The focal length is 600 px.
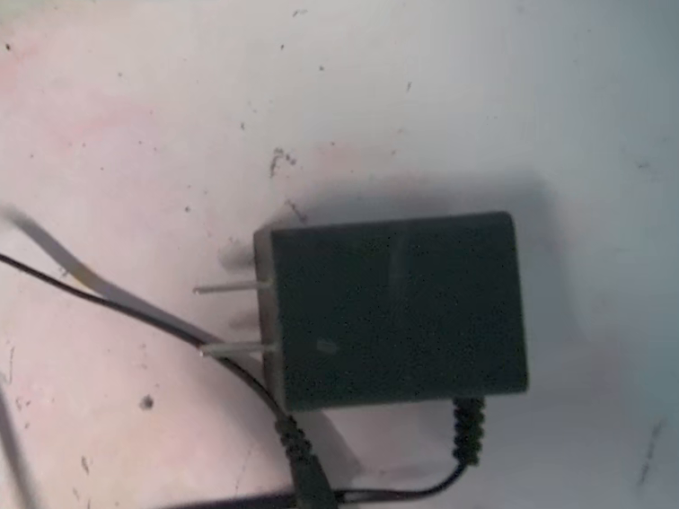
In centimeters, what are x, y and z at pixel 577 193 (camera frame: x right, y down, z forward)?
(5.3, -1.4, 17.1)

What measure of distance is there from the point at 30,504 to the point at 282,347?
73 millimetres

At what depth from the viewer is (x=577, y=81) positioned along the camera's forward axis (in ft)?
0.560

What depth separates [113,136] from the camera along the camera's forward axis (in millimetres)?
138

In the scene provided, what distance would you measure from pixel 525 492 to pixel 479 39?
0.334 feet

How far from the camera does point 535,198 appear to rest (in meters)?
0.168

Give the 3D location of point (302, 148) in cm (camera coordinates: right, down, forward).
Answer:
(-1.0, -2.4, 15.1)

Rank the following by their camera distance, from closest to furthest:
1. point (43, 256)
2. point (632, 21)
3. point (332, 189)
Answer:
point (43, 256), point (332, 189), point (632, 21)

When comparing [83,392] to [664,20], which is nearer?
[83,392]

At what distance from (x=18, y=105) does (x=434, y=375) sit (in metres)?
0.108

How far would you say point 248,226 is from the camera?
0.148 meters

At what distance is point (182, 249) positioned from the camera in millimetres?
143

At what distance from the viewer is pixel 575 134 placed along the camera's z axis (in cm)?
17.1

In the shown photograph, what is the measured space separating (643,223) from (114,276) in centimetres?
12.8

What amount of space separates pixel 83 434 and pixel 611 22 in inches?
6.24

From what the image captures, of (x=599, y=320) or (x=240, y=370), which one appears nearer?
(x=240, y=370)

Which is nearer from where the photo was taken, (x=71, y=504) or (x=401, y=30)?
(x=71, y=504)

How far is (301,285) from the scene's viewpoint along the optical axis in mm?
125

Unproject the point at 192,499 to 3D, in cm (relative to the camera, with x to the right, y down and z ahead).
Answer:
(-3.6, 5.5, 14.5)

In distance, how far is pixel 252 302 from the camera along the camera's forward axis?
148 millimetres

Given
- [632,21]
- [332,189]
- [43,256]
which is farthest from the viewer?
[632,21]

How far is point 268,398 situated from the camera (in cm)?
14.8
